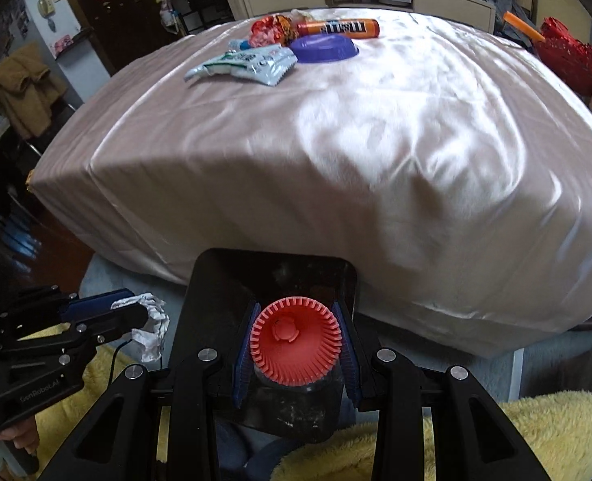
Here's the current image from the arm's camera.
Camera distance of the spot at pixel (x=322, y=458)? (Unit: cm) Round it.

about 19 centimetres

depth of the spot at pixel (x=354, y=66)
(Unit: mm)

about 180 millimetres

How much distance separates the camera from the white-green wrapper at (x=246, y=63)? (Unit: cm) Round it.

about 18 centimetres

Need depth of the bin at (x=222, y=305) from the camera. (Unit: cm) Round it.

about 27 centimetres

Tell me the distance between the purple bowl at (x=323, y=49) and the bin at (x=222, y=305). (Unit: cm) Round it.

about 29 centimetres

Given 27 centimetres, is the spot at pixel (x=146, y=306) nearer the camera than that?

yep

